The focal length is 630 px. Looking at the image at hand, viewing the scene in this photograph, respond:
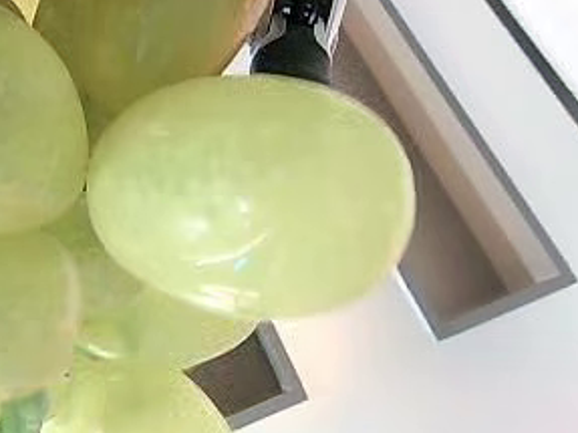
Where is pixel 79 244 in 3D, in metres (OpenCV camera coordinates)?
(-0.029, 0.004, 0.085)

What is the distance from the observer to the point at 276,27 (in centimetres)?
12.1

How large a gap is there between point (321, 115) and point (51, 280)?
4.0 centimetres

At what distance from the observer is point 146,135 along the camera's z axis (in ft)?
0.243

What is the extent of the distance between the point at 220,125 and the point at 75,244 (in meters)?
0.029

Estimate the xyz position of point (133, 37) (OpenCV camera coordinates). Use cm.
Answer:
(-2.0, -2.4, 8.1)

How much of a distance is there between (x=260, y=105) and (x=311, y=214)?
0.014 metres

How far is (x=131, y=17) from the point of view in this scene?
81 millimetres

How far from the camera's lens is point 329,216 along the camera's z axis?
7.4 centimetres

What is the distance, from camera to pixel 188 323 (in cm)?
9.7

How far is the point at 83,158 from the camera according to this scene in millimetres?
78

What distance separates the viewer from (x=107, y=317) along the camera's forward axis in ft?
0.302

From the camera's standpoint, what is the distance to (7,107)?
65 millimetres

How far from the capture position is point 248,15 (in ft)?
0.285

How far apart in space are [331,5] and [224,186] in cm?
7.2

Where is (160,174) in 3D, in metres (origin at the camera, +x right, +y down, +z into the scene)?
(-0.015, -0.005, 0.072)
